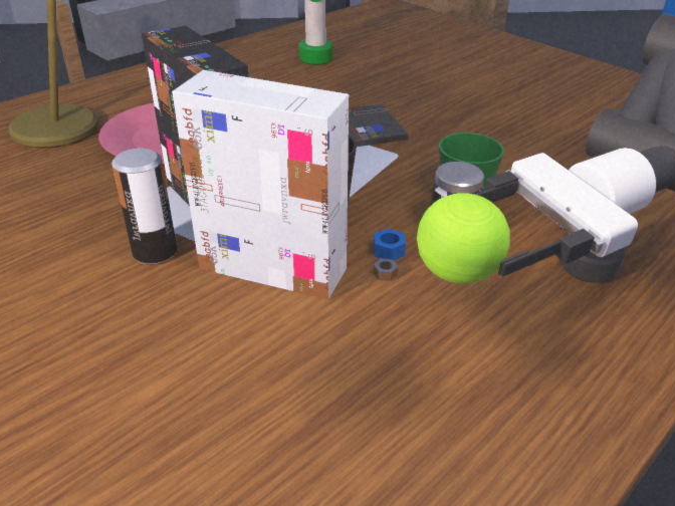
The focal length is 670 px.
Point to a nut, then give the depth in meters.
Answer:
(386, 269), 0.816 meters

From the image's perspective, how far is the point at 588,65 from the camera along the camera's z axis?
137.6cm

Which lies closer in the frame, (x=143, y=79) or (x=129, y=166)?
(x=129, y=166)

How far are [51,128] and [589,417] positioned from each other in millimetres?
892

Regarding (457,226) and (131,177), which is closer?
(457,226)

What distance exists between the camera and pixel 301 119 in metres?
0.646

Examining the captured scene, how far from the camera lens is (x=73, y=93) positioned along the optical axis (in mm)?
1222

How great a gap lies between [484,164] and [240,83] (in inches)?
13.08

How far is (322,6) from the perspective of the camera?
1300 millimetres

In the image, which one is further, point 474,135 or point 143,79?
point 143,79

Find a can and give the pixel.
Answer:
(145, 205)

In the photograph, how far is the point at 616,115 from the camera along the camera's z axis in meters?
0.707

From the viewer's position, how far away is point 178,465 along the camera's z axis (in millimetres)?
595

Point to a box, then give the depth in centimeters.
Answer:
[266,179], 70.3 centimeters

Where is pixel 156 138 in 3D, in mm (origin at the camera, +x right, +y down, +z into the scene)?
(-286, -182, 1080)

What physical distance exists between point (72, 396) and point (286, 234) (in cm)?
26.5

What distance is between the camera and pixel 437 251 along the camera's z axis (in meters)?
0.528

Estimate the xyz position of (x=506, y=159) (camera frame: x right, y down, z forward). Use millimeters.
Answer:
(269, -150, 1046)

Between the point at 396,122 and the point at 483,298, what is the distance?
0.447 metres

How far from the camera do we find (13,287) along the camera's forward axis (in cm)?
79.0
